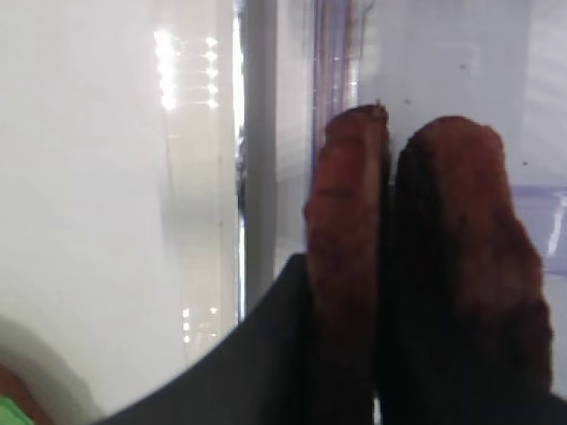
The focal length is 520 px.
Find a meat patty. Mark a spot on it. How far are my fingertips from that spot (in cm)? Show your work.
Where the fingertips would meet: at (344, 289), depth ≈ 12.2 cm
Meat patty: at (344, 207), depth ≈ 9.4 cm
Forward = object depth - fingertip depth = 9.4 - 12.2 = -2.8 cm
Right of the fingertips ≈ 0.0 cm
Down from the fingertips ≈ -2.1 cm
Straight-line distance = √(forward² + right² + down²) = √((-2.8)² + 0.0² + (-2.1)²) = 3.5 cm
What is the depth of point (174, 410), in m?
0.06
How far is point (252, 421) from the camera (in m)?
0.06
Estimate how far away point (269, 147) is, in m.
0.17
